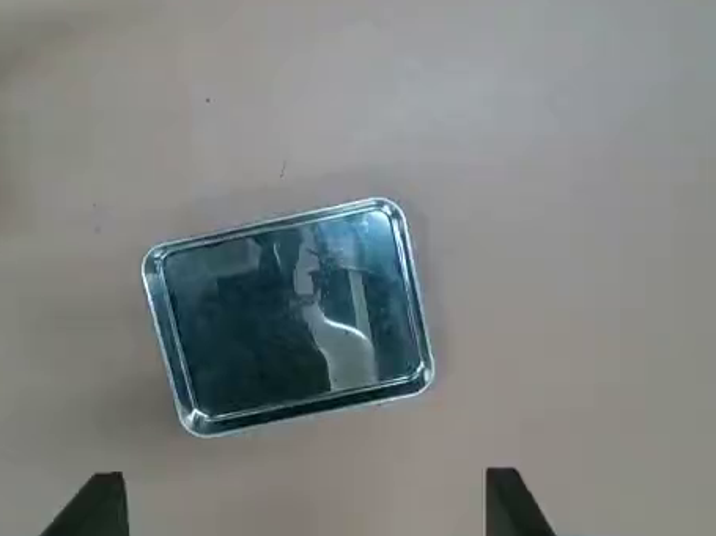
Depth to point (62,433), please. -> 636 millimeters.
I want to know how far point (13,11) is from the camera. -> 578 millimeters.
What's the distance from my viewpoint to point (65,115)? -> 593 millimeters.
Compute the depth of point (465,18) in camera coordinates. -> 588 millimeters.
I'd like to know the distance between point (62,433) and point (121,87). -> 365 millimeters.
